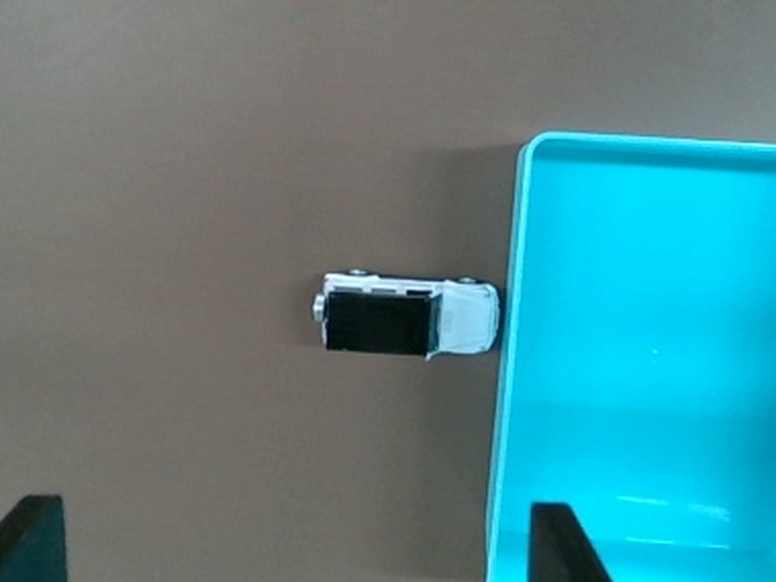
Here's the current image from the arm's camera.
Query: need the TCP aimed at the bin at column 719, row 152, camera frame up or down?
Result: Should be up.
Query: Estimate the straight-line distance from the gripper tips to the jeep at column 403, row 315.
Result: My estimate: 378 millimetres.
Query: How far left or right of the fingertips is the bin at column 719, row 152?
Result: Probably 244 millimetres right.
Query: How far should I advance the hand so its fingertips are level with the bin at column 719, row 152?
Result: Roughly 342 millimetres.
